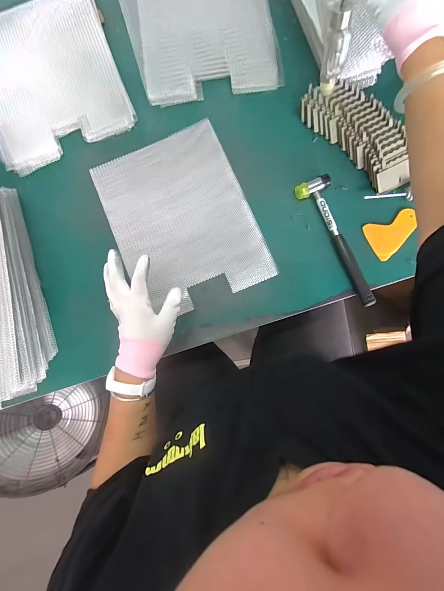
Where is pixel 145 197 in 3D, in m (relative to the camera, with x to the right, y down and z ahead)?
(-0.144, -0.183, 0.508)

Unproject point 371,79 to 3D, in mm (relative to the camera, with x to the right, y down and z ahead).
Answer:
(282, -409, 513)

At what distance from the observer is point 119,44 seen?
547 millimetres

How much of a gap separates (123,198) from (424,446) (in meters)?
0.54

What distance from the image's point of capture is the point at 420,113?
324 millimetres

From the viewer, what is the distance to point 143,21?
0.53m

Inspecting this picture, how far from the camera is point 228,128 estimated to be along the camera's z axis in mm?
535

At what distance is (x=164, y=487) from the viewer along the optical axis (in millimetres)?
260

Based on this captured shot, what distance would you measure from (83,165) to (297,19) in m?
0.51

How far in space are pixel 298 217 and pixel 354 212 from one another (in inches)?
4.31

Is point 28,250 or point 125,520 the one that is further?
point 28,250

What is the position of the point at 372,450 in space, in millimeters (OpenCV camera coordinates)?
(121, 125, 218)

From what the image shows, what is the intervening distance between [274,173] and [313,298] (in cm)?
25.0

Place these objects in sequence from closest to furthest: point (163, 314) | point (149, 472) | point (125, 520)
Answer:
point (125, 520)
point (149, 472)
point (163, 314)

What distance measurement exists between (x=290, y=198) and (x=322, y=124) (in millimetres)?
146

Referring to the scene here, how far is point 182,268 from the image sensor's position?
0.49m

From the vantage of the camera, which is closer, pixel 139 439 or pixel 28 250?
pixel 139 439

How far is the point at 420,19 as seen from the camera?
31.7 centimetres

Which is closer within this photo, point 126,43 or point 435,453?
point 435,453

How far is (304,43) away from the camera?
0.53 meters

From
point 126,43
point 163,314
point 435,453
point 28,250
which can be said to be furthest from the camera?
point 126,43

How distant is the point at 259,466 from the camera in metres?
0.24

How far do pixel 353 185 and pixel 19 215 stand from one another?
61.6cm
